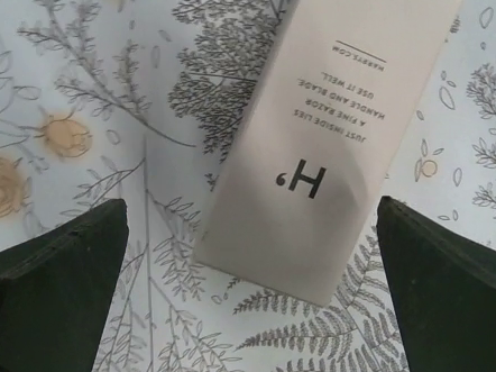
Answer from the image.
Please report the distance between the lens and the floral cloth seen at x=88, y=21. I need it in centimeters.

about 18.5 centimeters

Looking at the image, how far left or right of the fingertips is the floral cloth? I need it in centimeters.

7.0 centimeters left

